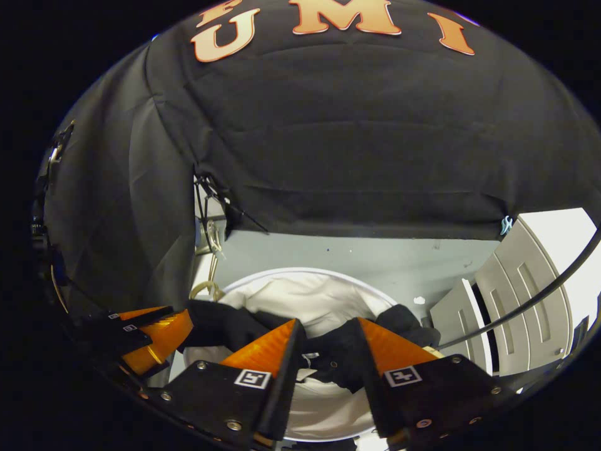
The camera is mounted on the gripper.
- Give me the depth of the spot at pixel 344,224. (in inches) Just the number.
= 42.1
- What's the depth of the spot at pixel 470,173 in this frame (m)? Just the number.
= 0.639
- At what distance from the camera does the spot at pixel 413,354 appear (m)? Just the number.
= 0.077
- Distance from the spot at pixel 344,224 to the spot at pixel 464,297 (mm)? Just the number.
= 737
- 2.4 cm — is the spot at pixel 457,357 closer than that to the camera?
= No
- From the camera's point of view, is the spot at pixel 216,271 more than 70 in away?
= No
